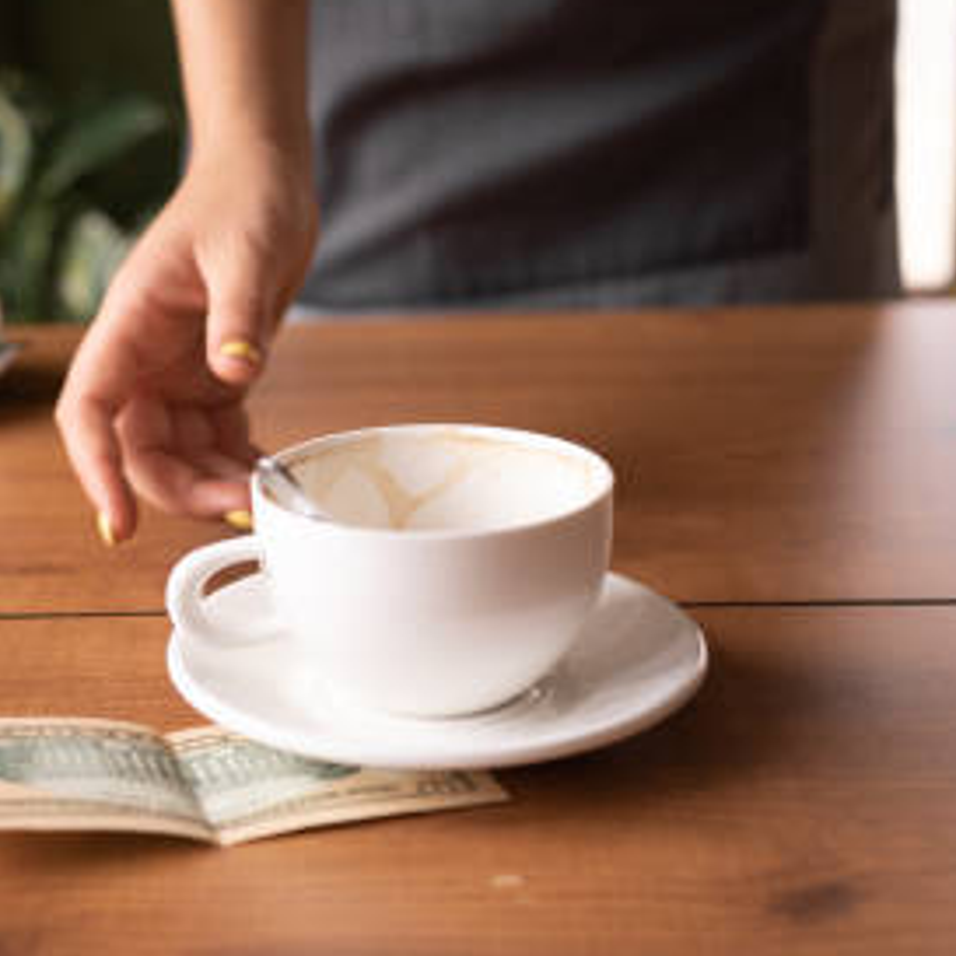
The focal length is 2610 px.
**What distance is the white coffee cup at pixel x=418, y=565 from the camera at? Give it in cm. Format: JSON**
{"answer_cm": 64.3}

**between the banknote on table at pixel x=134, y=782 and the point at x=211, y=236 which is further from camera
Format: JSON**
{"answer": "point at x=211, y=236"}

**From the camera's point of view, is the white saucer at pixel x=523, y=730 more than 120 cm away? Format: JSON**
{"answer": false}

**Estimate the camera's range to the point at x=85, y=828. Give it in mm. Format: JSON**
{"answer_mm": 632}

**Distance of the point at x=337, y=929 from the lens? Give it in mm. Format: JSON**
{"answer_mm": 603}

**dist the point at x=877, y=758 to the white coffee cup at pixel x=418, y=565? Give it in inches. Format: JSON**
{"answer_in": 5.2}

